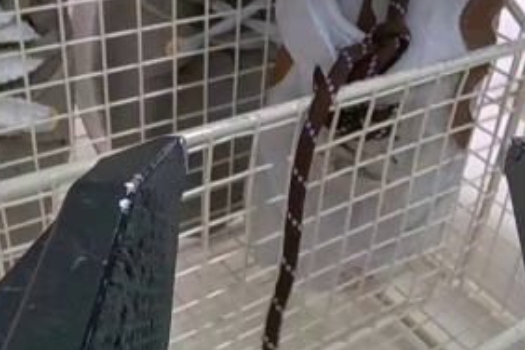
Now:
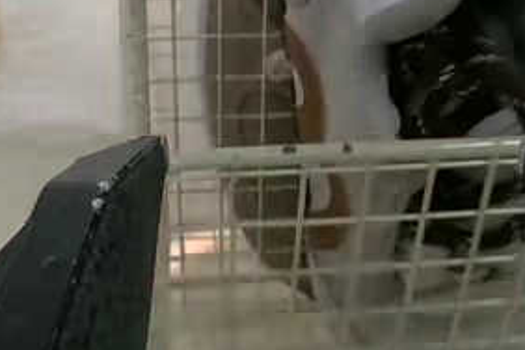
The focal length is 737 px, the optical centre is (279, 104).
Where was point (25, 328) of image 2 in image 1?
on the gripper
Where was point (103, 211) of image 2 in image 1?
on the gripper
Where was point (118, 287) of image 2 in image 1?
on the gripper
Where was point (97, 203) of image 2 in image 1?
on the gripper
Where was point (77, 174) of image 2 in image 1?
on the gripper
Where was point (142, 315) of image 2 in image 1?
on the gripper
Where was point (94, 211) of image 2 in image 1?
on the gripper
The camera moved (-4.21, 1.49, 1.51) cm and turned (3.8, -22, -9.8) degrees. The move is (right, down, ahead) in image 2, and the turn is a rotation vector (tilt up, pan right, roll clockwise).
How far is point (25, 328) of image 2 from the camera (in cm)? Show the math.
In image 1: it moves with the camera, so can't triangulate
Depth by eye ≈ 6.2 cm
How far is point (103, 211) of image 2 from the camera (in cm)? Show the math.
In image 1: it moves with the camera, so can't triangulate
Depth by eye ≈ 7.4 cm
